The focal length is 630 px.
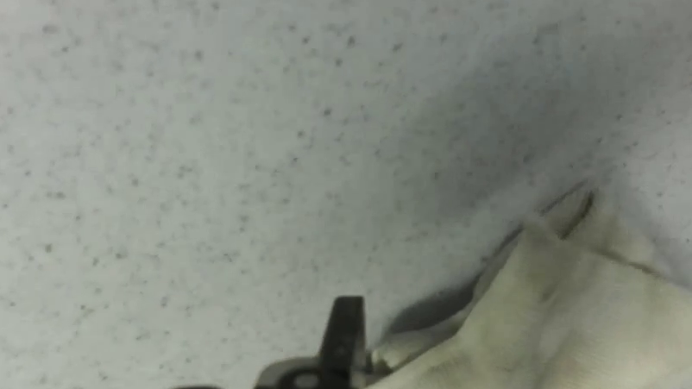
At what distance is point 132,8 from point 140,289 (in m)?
0.083

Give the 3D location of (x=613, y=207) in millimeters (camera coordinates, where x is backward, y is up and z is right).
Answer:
(-227, -5, 99)

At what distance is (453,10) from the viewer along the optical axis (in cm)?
18.1

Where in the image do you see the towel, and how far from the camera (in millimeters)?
(563, 356), 223 millimeters

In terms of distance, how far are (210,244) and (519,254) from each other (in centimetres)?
10.4

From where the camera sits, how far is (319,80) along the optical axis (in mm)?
182

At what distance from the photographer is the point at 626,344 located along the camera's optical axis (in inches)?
8.68

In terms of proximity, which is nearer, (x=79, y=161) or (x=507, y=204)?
(x=79, y=161)

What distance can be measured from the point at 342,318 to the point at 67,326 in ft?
0.339

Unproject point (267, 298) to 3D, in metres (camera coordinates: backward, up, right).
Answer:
(-0.211, -0.034, -0.026)

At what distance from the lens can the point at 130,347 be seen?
0.209 m

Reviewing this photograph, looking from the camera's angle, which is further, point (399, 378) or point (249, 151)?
point (399, 378)

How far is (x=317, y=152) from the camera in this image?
0.192 meters

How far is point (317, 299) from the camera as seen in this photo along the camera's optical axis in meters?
0.216

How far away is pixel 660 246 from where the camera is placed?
0.243 meters

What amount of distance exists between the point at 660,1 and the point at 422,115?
0.084m

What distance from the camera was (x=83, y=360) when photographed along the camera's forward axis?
0.207m

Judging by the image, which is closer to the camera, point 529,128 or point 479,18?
point 479,18
